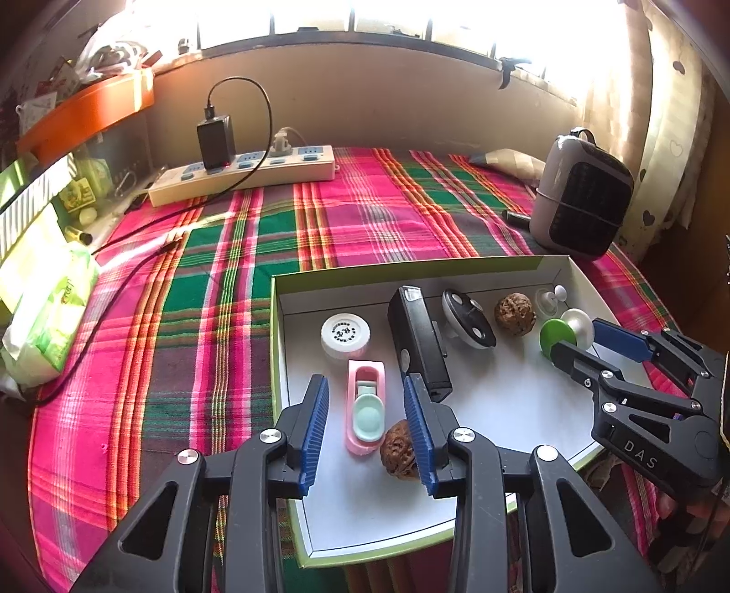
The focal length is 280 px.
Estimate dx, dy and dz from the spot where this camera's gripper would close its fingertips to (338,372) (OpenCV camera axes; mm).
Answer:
(-15, 0, 25)

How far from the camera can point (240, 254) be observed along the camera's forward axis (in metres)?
0.217

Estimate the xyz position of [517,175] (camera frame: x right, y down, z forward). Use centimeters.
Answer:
(25.8, -22.8, 38.7)

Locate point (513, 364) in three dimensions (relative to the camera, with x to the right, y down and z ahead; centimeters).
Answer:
(9.8, 3.6, 16.5)

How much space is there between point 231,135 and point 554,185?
1.251 ft

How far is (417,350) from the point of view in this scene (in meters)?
0.137

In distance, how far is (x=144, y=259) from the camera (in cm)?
20.8

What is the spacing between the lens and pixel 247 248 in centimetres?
22.2

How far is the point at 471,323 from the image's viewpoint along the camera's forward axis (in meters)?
0.159

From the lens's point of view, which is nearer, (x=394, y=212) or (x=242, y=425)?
(x=242, y=425)

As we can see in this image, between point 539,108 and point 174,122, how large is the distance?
73.8cm

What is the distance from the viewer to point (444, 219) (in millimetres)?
272

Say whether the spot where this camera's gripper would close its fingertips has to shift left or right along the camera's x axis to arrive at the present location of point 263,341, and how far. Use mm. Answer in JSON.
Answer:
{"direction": "left", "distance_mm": 62}

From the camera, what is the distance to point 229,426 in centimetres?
13.0

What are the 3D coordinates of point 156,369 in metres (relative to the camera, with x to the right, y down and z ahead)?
(-0.136, 0.039, 0.144)

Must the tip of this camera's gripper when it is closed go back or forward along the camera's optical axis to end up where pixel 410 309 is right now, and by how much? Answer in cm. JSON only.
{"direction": "forward", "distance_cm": 2.2}

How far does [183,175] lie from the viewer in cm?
27.3

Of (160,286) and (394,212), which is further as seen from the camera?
(394,212)

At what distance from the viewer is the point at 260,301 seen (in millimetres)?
185

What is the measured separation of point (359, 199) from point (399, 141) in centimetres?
28.2

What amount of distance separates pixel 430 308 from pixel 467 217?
147 mm

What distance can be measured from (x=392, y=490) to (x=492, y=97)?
63.1cm

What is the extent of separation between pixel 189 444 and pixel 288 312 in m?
0.103

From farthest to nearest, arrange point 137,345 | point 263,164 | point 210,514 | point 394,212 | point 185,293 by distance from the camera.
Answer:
point 263,164 > point 394,212 > point 185,293 > point 137,345 > point 210,514

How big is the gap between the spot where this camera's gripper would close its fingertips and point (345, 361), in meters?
0.021

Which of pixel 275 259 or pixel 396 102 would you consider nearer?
pixel 275 259

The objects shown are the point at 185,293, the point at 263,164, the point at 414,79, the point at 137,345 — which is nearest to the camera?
the point at 137,345
